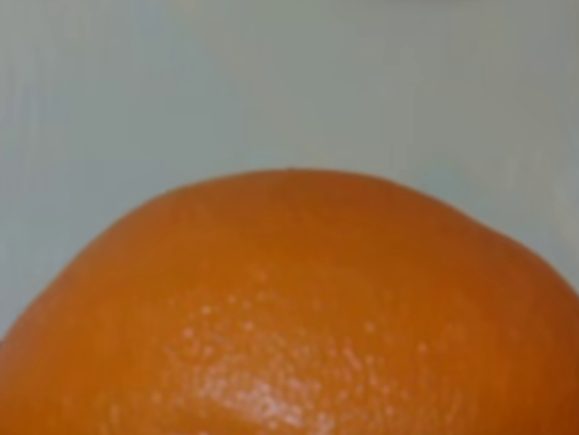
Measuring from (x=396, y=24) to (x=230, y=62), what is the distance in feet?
0.17

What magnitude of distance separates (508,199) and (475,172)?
13 millimetres

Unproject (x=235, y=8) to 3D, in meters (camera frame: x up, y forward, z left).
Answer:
(0.063, 0.269, 0.016)

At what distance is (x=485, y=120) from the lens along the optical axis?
10.72 inches

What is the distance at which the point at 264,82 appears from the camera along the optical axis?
271 mm

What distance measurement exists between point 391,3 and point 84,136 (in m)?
0.10

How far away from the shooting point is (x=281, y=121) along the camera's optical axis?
0.27 meters

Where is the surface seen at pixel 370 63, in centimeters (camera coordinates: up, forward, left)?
(4.6, 27.1, -2.4)

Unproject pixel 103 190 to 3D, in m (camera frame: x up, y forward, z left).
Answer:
(0.008, 0.276, 0.057)

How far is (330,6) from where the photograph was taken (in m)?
0.27

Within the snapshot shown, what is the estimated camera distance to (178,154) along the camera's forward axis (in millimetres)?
273

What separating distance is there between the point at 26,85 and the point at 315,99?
3.47 inches

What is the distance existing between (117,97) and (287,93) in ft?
0.17

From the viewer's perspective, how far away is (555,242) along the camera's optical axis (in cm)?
27.4

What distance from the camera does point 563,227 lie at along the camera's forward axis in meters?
0.27

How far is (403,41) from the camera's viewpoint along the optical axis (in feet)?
0.89

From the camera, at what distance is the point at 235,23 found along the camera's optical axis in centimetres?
26.9
